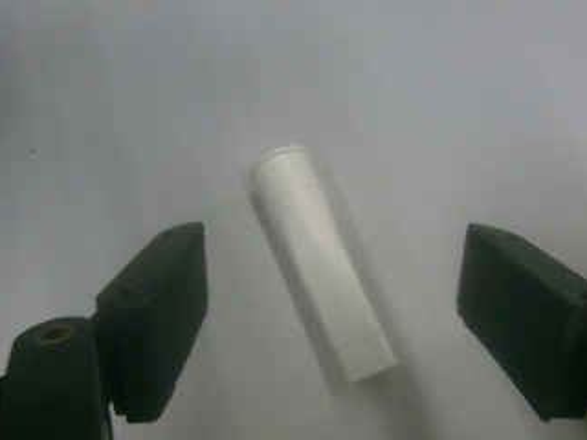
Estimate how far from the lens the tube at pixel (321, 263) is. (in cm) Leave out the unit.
14.3
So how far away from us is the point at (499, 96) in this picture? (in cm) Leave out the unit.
18.6
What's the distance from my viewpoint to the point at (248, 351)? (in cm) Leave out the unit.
15.6
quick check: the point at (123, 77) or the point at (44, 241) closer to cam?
point at (44, 241)
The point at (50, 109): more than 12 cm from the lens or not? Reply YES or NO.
YES
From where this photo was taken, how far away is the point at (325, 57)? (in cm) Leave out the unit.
20.3
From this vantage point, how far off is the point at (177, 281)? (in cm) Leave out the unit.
7.9
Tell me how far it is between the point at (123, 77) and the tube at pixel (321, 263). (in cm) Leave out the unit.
15.0
